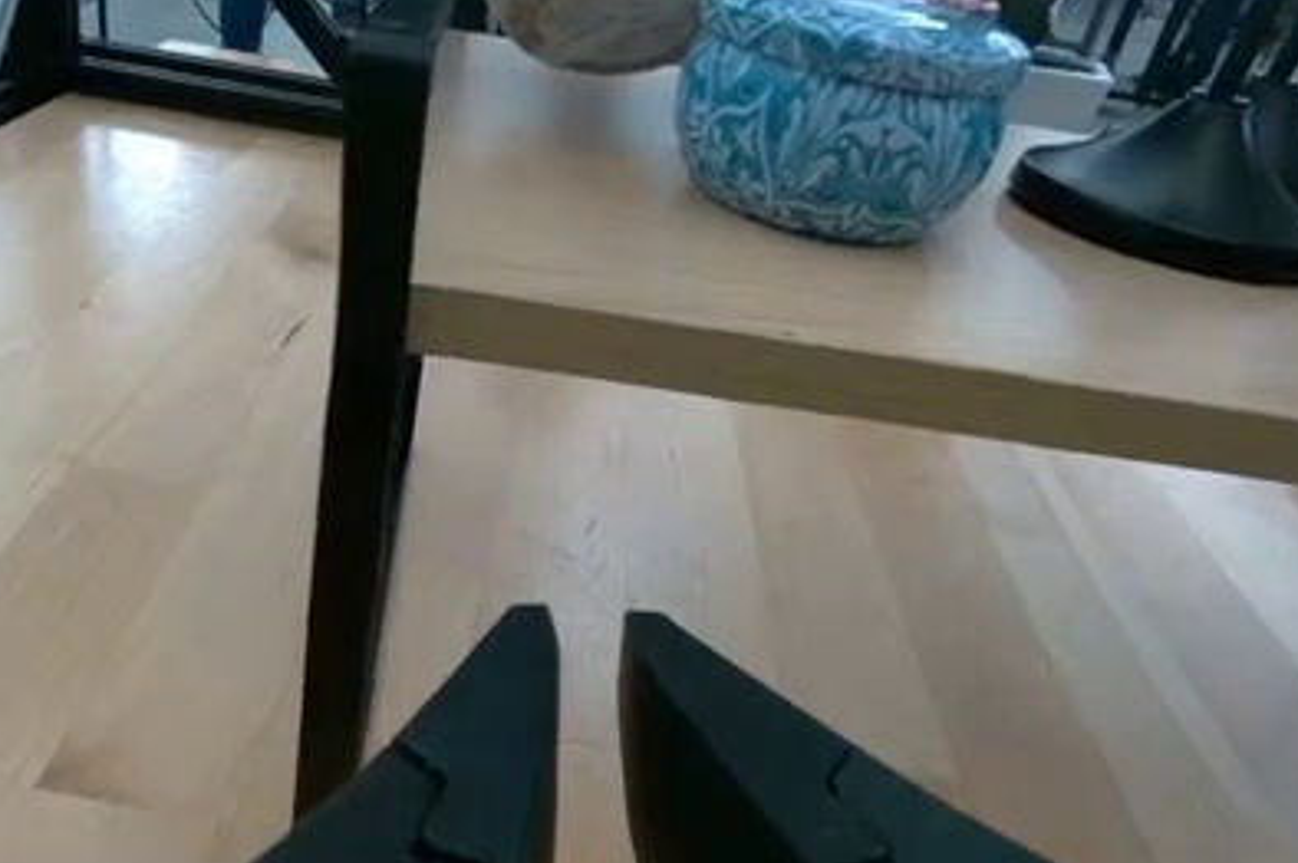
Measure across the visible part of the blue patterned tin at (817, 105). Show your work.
Actual size ≈ 5.9 cm
Opposite edges: (682, 72), (995, 150)
Size in the image = √((995 - 682)² + (150 - 72)²) = 323 px
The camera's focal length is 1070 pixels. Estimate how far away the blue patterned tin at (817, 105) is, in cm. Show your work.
Depth = focal length · actual size / size in the image = 1070 · 5.9 / 323 = 19.5 cm
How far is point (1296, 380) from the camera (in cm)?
17.7
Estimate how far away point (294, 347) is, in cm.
44.4
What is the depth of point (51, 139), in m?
0.614
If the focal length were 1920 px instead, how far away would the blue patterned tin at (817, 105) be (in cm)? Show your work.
Depth = focal length · actual size / size in the image = 1920 · 5.9 / 323 = 35.1 cm
